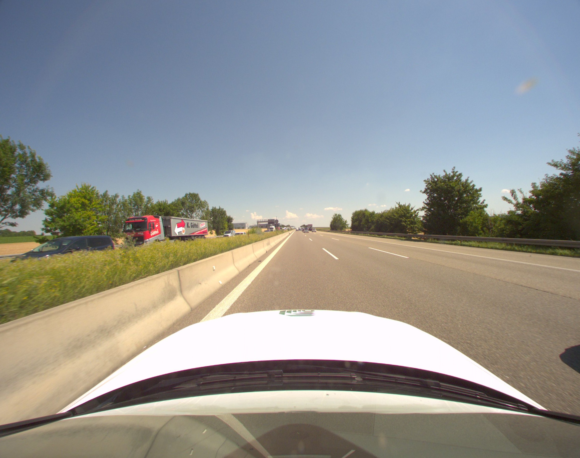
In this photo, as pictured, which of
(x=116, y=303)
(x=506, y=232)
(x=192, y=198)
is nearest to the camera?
(x=116, y=303)

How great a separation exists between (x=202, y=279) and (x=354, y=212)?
6179cm

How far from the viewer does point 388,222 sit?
129 ft

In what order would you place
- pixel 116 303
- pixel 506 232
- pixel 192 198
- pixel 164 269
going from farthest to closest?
pixel 192 198 > pixel 506 232 > pixel 164 269 > pixel 116 303

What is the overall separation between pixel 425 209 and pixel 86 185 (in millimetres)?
42212

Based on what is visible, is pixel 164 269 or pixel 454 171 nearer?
pixel 164 269

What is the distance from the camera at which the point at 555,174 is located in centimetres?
1403

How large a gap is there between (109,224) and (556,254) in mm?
41407

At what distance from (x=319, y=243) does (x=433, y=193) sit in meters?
15.3

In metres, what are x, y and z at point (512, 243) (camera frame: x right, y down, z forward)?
(16.42, 1.20, 16.29)

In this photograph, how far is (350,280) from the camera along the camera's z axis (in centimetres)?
640

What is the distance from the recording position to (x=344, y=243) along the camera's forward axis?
2167cm

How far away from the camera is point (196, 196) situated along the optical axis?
2032 inches

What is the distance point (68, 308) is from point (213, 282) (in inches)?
136

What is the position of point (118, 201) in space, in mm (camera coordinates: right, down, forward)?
(-24642, -3608, 30361)

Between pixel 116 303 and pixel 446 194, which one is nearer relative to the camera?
pixel 116 303

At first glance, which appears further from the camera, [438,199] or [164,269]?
[438,199]

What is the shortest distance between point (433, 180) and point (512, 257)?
1738 centimetres

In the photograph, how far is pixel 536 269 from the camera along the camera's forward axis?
24.8ft

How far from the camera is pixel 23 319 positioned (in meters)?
1.85

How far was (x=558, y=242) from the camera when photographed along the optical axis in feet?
37.8

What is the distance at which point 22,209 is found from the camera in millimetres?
19150

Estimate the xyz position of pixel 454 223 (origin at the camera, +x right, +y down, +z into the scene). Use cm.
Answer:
(1681, -41, 2275)
